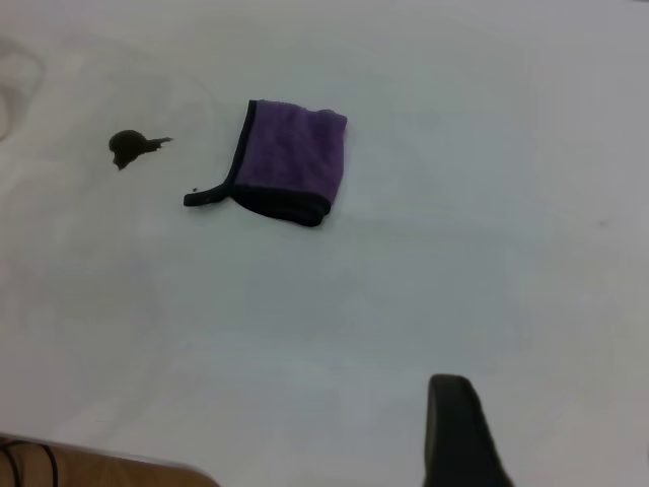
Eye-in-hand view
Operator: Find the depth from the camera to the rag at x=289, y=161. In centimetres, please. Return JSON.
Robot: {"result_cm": 57.4}
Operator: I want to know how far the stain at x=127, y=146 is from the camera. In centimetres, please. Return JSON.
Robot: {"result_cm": 60.7}
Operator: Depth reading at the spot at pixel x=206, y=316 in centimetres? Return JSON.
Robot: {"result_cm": 51.9}
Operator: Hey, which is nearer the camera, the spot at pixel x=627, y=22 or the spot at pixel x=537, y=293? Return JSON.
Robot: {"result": "spot at pixel x=537, y=293"}
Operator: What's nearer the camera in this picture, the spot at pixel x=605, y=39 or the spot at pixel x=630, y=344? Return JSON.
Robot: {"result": "spot at pixel x=630, y=344"}
